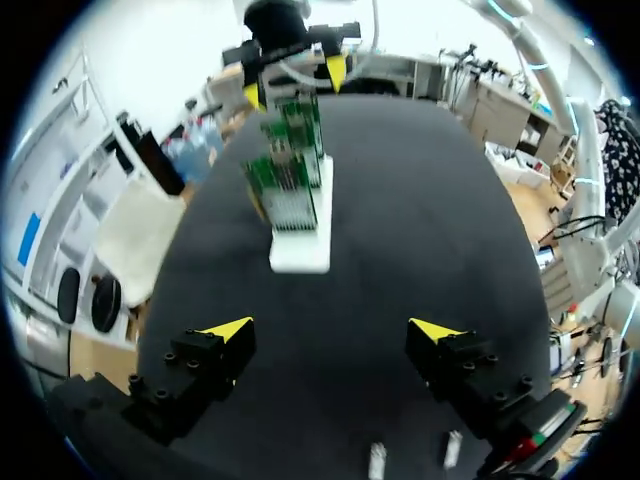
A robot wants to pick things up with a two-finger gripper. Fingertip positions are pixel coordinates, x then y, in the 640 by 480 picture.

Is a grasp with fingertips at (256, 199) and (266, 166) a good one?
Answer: Yes

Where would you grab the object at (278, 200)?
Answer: [[242, 183], [316, 169]]

